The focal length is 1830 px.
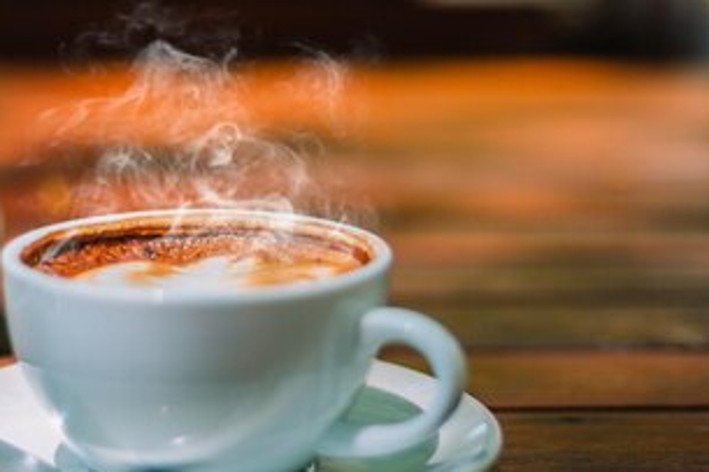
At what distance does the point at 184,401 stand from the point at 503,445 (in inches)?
6.5

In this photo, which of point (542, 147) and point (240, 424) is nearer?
point (240, 424)

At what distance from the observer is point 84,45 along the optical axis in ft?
10.4

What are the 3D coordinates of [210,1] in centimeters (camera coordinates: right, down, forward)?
(-33, -54, 421)

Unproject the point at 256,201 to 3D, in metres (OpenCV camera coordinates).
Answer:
(-0.05, -0.02, 0.87)

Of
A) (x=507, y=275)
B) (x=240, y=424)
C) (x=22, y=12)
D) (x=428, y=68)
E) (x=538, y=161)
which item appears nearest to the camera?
(x=240, y=424)

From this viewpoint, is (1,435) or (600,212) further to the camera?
(600,212)

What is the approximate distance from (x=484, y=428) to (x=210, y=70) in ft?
1.07

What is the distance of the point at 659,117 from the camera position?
162 centimetres

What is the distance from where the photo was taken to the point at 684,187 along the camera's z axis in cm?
134

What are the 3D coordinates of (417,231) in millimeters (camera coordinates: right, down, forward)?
(40, -3, 1185)

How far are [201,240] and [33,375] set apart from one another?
0.32ft

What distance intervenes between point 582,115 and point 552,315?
65 centimetres

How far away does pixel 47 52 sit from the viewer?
3682 mm

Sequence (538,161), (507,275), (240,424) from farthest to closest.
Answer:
(538,161) → (507,275) → (240,424)

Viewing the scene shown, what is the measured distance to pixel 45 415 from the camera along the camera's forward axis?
0.72 m

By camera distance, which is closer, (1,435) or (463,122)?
(1,435)

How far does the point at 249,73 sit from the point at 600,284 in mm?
805

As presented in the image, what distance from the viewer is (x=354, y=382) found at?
0.66 meters

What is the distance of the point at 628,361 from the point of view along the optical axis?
90 cm

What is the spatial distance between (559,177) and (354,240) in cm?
67

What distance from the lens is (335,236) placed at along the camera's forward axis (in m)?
0.71

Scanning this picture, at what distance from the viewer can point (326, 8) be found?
425 cm
